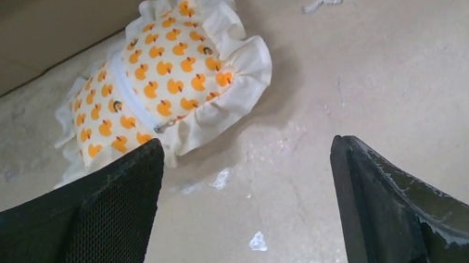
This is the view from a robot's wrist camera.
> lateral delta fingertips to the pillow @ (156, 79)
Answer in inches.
Left by 4.2 inches
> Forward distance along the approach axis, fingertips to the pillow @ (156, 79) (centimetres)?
Around 17.2 centimetres
